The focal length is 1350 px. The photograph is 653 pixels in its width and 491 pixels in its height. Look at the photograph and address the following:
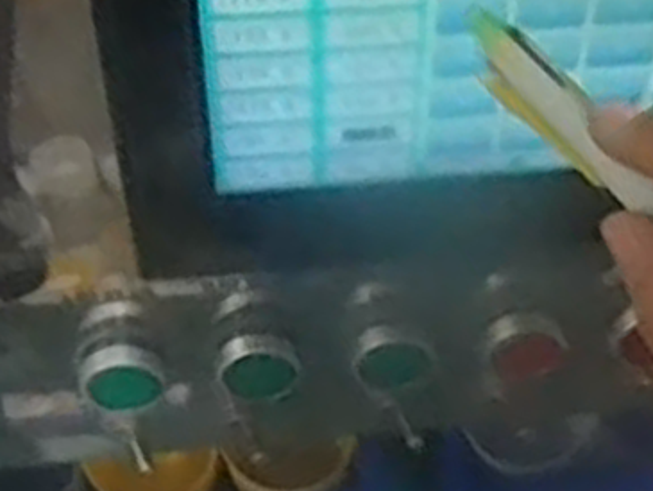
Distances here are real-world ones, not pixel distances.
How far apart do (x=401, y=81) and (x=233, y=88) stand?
1.77 inches

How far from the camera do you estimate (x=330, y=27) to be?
349 millimetres

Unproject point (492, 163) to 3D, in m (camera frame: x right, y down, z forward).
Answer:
(0.048, -0.023, 0.387)

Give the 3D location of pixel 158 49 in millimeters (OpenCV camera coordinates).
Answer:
(-43, -50, 349)

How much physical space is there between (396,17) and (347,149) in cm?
4.6

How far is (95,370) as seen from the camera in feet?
1.412

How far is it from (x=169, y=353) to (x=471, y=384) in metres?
0.103

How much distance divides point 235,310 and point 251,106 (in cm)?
10.0

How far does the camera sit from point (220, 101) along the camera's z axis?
1.191 ft

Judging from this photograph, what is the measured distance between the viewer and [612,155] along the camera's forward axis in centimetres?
30.3

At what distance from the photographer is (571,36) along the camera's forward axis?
0.359m

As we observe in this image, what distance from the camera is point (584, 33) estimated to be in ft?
1.175

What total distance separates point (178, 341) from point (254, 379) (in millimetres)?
30

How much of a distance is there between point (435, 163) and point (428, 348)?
82 millimetres

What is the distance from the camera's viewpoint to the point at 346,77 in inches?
14.26

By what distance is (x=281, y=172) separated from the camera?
383 mm

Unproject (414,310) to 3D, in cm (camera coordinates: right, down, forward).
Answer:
(2.9, 2.2, 44.5)

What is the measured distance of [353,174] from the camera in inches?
15.29
